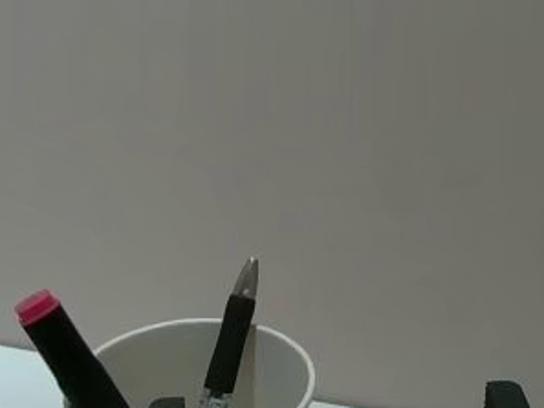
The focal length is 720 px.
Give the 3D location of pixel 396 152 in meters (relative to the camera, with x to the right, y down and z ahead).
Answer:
(0.063, -0.026, 0.359)

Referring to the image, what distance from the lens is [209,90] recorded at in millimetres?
385

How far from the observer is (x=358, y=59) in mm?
350

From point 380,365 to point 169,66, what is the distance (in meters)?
0.202

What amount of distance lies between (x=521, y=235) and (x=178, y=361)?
0.579 feet

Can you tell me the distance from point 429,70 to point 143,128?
6.41 inches

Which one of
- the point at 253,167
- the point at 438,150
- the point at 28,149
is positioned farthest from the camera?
the point at 28,149

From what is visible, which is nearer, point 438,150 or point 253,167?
point 438,150

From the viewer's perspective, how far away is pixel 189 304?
440 millimetres

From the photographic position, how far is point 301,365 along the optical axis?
27.5cm

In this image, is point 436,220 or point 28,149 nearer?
point 436,220

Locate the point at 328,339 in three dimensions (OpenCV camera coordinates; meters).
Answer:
(0.033, 0.078, 0.413)

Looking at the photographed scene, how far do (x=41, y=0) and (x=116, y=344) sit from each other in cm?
21.3

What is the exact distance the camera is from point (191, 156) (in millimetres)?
404

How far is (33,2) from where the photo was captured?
1.328 feet

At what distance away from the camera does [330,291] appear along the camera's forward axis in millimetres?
402

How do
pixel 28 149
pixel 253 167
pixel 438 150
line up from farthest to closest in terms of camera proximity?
1. pixel 28 149
2. pixel 253 167
3. pixel 438 150

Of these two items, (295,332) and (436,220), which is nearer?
(436,220)

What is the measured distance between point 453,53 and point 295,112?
85 mm

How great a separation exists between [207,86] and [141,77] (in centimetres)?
3.9

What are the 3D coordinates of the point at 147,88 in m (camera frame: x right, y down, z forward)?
(-0.067, -0.063, 0.399)

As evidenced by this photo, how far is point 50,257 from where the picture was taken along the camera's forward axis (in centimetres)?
46.5

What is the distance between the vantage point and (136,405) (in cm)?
28.9
